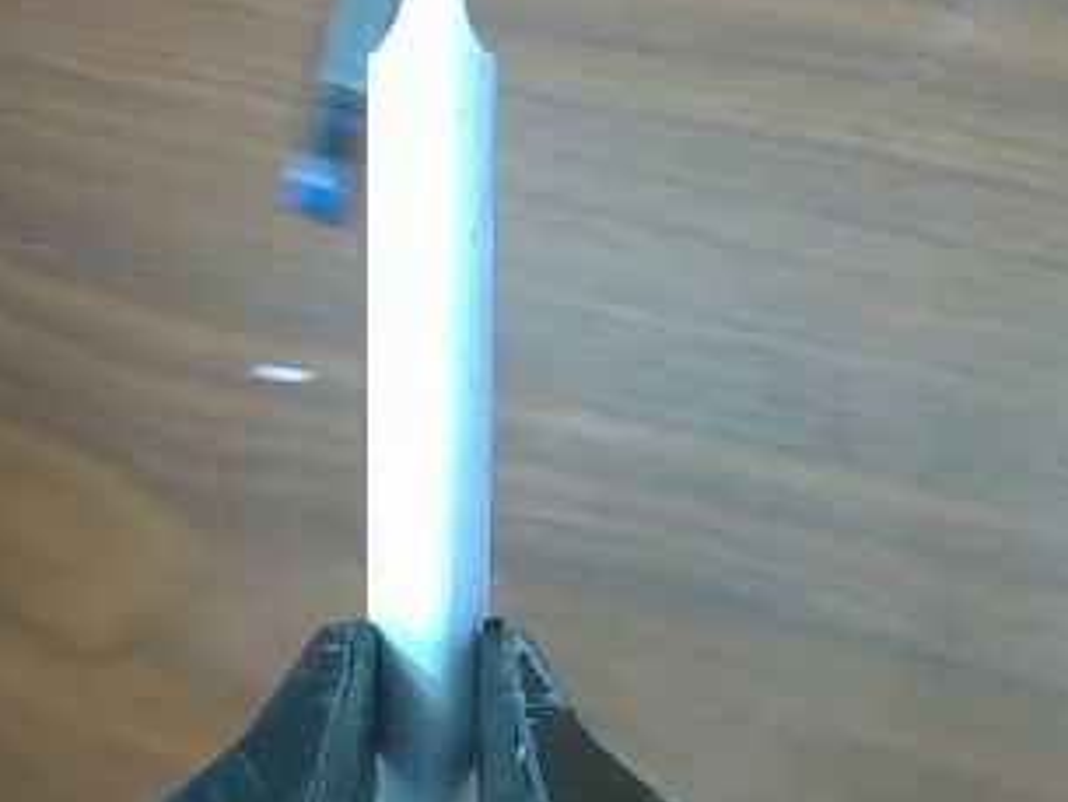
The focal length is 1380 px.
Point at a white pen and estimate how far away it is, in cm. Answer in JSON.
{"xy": [432, 78], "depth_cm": 13.6}
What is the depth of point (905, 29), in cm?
26.0
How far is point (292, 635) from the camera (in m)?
0.300
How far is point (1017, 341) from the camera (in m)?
0.244
